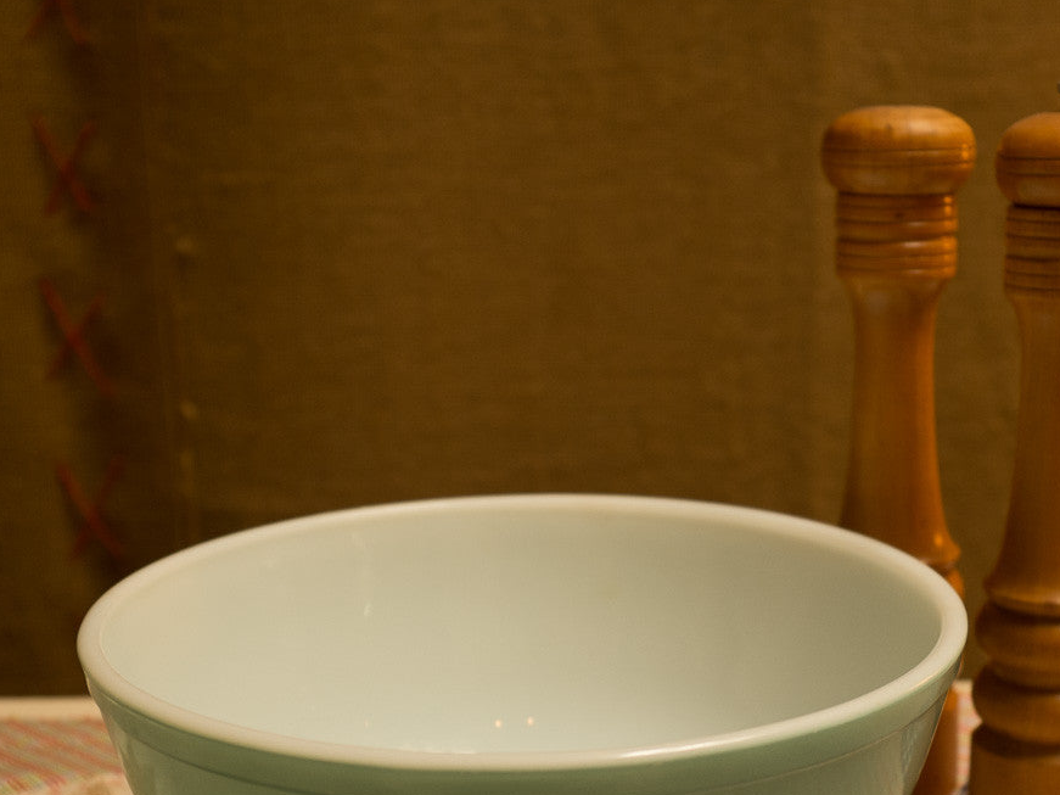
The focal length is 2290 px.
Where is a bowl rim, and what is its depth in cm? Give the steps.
Position in the image: (537, 761)
Endpoints: (83, 661), (968, 630)
Size in the image = √((968 − 83)² + (661 − 630)²) = 886 px
Real size ≈ 24.6 cm
Depth = focal length × real size / size in the image = 2290 × 24.6 / 886 = 63.6 cm
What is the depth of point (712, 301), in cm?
110.1
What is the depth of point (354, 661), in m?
0.819
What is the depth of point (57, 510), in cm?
111.4
